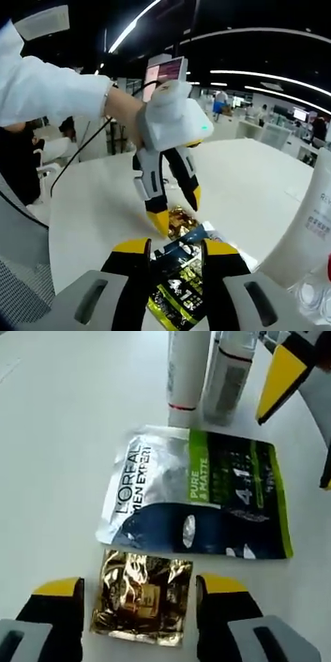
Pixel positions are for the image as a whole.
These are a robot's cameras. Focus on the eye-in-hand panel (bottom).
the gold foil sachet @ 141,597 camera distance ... 0.122 metres.
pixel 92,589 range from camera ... 0.121 metres.
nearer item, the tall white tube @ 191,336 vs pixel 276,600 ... The tall white tube @ 191,336.
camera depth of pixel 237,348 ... 0.118 metres.
